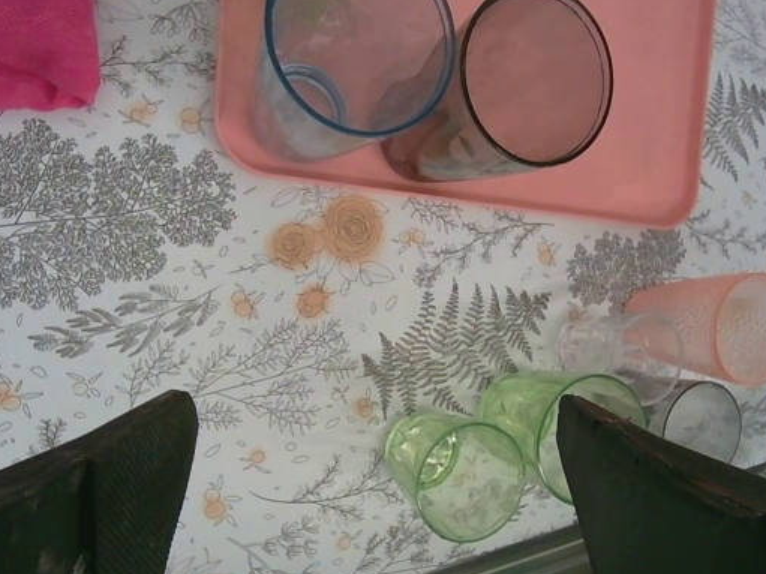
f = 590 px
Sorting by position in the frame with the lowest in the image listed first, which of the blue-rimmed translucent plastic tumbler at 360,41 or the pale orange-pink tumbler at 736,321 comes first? the pale orange-pink tumbler
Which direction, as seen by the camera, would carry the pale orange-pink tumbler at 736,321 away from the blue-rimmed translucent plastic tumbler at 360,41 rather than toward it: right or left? right
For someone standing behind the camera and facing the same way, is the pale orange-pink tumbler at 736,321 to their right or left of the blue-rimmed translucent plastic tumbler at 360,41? right
